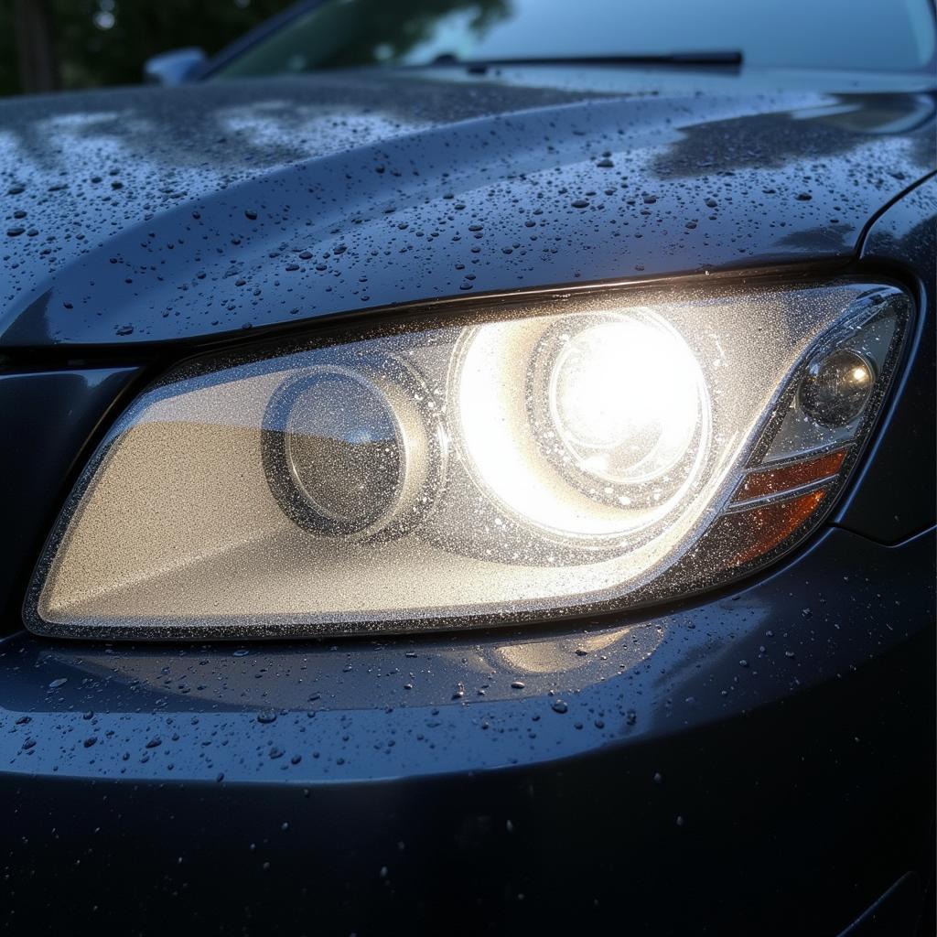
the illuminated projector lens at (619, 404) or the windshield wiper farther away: The windshield wiper
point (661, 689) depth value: 891 mm
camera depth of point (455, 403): 975 mm
